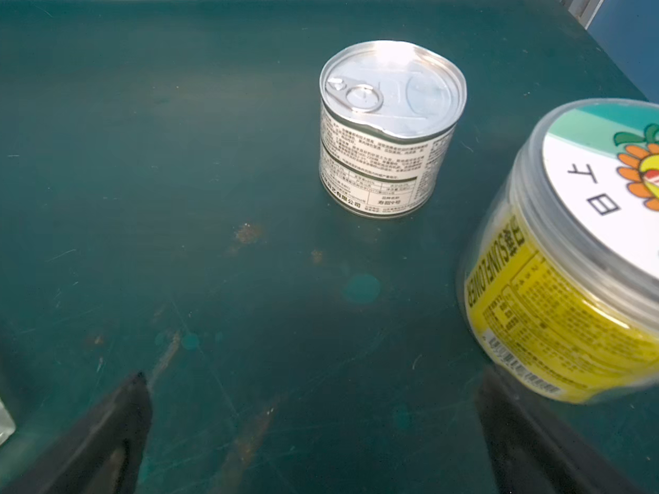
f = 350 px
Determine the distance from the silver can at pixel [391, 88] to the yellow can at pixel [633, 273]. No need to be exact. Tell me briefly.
Looks like 13 centimeters.
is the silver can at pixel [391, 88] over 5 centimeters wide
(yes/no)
yes
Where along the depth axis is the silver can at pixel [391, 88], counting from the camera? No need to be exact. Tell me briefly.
About 19 centimeters from the camera.
